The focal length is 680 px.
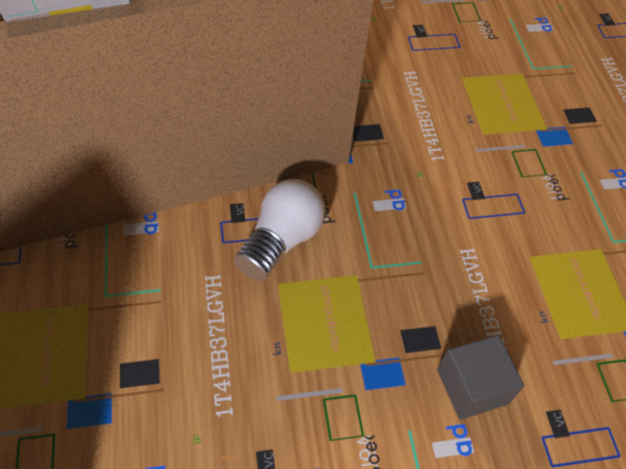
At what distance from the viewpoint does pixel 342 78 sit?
444mm

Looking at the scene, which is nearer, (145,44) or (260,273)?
(145,44)

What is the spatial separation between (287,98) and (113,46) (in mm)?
120

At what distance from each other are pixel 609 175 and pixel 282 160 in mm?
255

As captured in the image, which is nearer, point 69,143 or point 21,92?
point 21,92

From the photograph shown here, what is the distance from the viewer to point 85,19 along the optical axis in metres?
0.346

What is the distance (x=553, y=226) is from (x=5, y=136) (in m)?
0.371

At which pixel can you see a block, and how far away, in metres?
(480, 377), 0.397 metres

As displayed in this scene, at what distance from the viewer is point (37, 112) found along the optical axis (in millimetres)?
379

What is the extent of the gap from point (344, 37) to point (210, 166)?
0.420 feet

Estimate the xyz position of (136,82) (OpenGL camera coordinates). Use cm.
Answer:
(-10.0, 8.6, -38.6)

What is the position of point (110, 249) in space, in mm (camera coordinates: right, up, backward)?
(-139, -10, -470)

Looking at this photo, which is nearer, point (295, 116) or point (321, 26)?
point (321, 26)

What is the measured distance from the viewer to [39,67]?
0.356 m

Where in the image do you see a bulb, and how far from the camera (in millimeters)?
(281, 227), 445 millimeters

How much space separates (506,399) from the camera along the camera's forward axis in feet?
1.341

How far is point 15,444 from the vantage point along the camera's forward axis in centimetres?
39.5

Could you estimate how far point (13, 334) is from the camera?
43.2cm

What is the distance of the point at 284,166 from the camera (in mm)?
498
